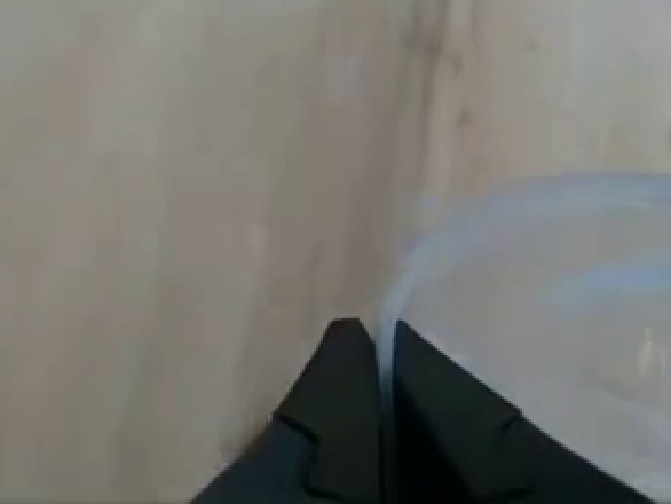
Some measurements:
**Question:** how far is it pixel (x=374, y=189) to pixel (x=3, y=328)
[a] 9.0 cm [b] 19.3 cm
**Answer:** a

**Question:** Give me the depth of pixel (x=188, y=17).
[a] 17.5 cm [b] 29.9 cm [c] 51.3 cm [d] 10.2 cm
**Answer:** a

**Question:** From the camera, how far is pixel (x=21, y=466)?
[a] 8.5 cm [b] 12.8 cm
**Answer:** b

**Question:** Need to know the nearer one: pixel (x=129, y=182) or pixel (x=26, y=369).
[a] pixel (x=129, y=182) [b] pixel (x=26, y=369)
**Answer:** b

